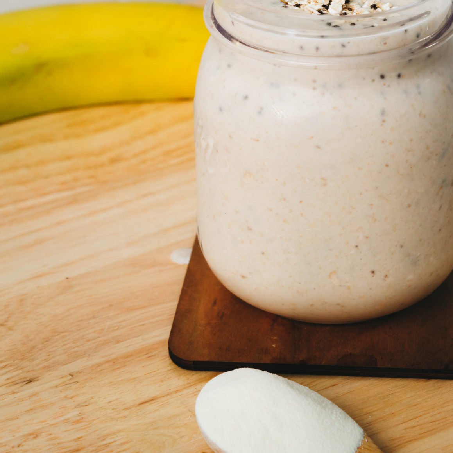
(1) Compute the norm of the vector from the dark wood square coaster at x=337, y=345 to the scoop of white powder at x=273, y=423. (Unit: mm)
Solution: 50 millimeters.
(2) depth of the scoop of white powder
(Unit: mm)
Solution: 495 millimeters.
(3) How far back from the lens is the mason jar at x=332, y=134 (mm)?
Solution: 513 millimeters.
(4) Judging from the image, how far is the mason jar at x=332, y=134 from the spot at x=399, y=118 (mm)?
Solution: 22 millimeters.
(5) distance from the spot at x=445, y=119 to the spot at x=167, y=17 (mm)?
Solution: 196 millimeters.
